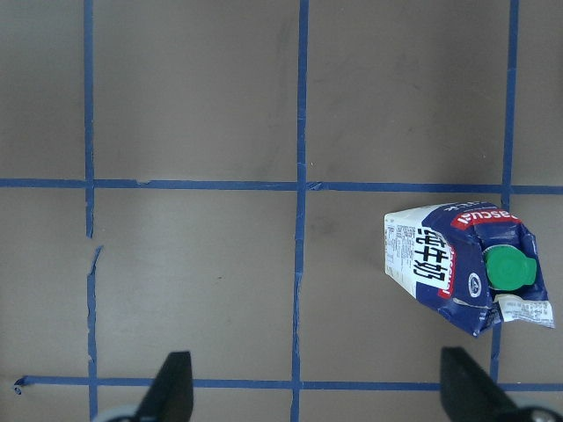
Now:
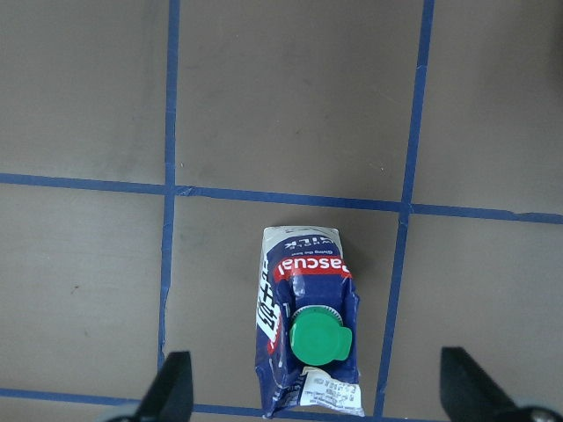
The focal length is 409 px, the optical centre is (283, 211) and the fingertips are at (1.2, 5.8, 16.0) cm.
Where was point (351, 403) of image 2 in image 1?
[546, 315]
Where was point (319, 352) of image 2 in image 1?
[512, 279]
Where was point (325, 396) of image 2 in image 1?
[522, 313]
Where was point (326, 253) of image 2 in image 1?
[493, 208]
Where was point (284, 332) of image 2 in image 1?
[481, 266]
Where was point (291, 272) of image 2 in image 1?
[472, 221]
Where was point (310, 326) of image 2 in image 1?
[502, 259]
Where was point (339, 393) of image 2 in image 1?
[532, 310]
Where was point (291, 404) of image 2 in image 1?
[495, 323]
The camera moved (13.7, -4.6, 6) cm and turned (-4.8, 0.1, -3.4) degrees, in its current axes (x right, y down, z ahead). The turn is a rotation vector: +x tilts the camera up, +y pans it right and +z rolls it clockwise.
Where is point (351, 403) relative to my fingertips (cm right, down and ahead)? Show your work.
Match in image 1: (546, 315)
Lens distortion: small
Corrected for the turn = (546, 315) rotated by (4.8, -0.1, 3.4) degrees = (535, 294)
Parallax in x = 535 − 351 = 184 px
Pixels from centre = 535 − 283 = 252 px
Depth = (focal length × move right − pixels from centre × move ahead) ÷ parallax = (409 × 13.7 − 252 × 6) ÷ 184 = (5603.3 − 1512) ÷ 184 = 4091.3 ÷ 184 = 22.2 cm
Right of the camera = (x − centre x) × depth ÷ focal length = (351 − 283) × 22.2 ÷ 409 = 3.7 cm
Down from the camera = (y − centre y) × depth ÷ focal length = (403 − 211) × 22.2 ÷ 409 = 10.4 cm
Offset = (right, down, depth) − fingertips = (3.7, 10.4, 22.2) − (1.2, 5.8, 16.0) = (2.5, 4.6, 6.2) cm
Would closing now pinch that exact spot? no
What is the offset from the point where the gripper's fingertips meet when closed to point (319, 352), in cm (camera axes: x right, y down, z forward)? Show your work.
Match in image 1: (512, 279)
Lens distortion: small
Corrected for the turn = (512, 279) rotated by (4.8, -0.1, 3.4) degrees = (505, 257)
Parallax in x = 505 − 319 = 186 px
Pixels from centre = 505 − 283 = 222 px
Depth = (focal length × move right − pixels from centre × move ahead) ÷ parallax = (409 × 13.7 − 222 × 6) ÷ 186 = (5603.3 − 1332) ÷ 186 = 4271.3 ÷ 186 = 23.0 cm
Right of the camera = (x − centre x) × depth ÷ focal length = (319 − 283) × 23.0 ÷ 409 = 2.0 cm
Down from the camera = (y − centre y) × depth ÷ focal length = (352 − 211) × 23.0 ÷ 409 = 7.9 cm
Offset = (right, down, depth) − fingertips = (2.0, 7.9, 23.0) − (1.2, 5.8, 16.0) = (0.8, 2.1, 7.0) cm
Would closing now pinch that exact spot? no
